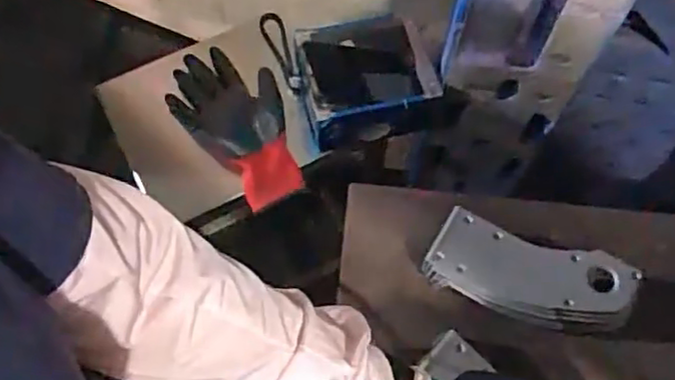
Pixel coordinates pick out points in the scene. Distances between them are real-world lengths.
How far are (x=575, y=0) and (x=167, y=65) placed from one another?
48.7cm

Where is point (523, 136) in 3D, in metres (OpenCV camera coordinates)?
(0.235, -0.068, 0.829)

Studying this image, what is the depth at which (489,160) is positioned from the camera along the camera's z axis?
88.5 centimetres

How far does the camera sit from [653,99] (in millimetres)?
918

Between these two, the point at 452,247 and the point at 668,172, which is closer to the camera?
the point at 452,247

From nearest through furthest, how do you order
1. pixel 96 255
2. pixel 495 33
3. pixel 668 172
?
pixel 96 255, pixel 495 33, pixel 668 172

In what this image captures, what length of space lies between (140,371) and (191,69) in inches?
20.70

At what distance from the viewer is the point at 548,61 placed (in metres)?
0.689

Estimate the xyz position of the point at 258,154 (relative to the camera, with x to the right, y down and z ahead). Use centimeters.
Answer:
(-9.4, -4.2, 78.1)

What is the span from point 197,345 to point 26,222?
0.386 feet

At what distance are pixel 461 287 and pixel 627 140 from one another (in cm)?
57.3

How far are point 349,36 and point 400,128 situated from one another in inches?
5.04

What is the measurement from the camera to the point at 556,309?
0.572 metres

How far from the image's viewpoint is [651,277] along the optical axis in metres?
0.641

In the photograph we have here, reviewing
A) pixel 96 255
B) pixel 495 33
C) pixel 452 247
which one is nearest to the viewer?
pixel 96 255

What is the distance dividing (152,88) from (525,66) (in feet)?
1.476

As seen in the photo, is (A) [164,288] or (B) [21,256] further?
(A) [164,288]

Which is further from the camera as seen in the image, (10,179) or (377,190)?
(377,190)

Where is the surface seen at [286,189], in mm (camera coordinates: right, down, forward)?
(-60, -1, 778)

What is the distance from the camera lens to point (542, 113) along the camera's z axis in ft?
2.550

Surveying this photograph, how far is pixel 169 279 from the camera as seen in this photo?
350 millimetres

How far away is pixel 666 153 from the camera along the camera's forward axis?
1.011 metres

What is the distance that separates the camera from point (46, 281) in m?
0.285
